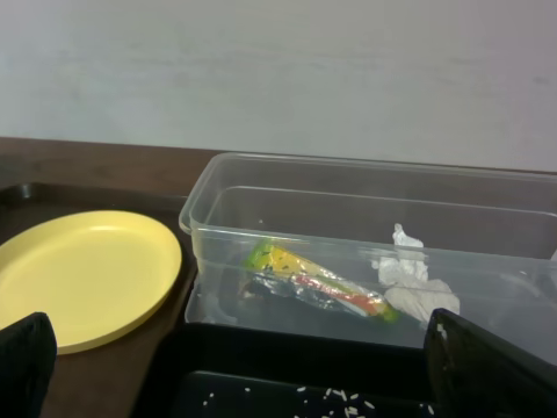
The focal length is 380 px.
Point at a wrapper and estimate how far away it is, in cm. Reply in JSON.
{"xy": [288, 273], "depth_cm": 27.8}
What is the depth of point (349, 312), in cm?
28.6
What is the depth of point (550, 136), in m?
0.524
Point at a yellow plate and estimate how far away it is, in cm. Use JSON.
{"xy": [87, 268], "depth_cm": 36.5}
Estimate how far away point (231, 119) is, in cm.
59.7
